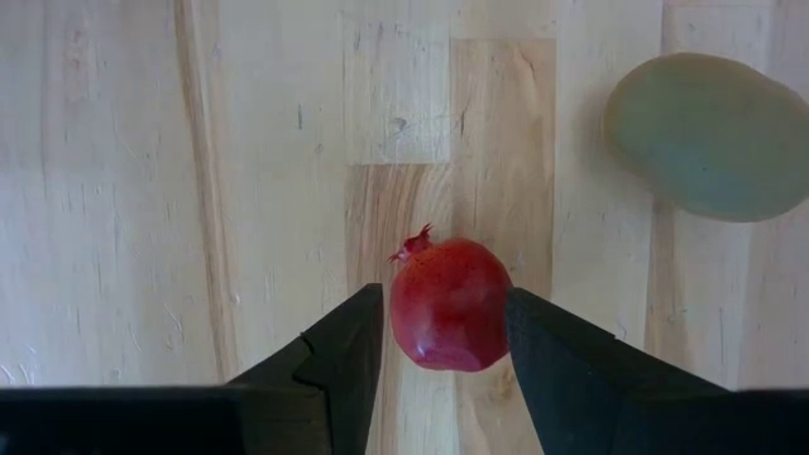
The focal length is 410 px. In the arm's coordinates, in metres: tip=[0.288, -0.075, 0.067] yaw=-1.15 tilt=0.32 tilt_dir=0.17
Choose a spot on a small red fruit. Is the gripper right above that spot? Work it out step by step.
Small red fruit: at (449, 303)
Going straight down, the gripper lands at: (434, 288)
Error right in the picture: about 0.005 m
Error up in the picture: about -0.004 m
Picture right, in the arm's axes = (cos(yaw), sin(yaw)) = (cos(-1.15), sin(-1.15)) = (0.408, -0.913)
Picture up, in the arm's axes = (-sin(yaw), cos(yaw)) = (0.913, 0.408)
Move = error right * picture right + error up * picture up = 0.005 * (0.408, -0.913) + (-0.004) * (0.913, 0.408) = (-0.002, -0.006) m
New position = tip + move = (0.288, -0.075) + (-0.002, -0.006) = (0.286, -0.081) m
Distance to move = sqrt((-0.002)^2 + (-0.006)^2) = 0.006 m
Lined up (within 0.02 m)? 0.006 < 0.02, so yes
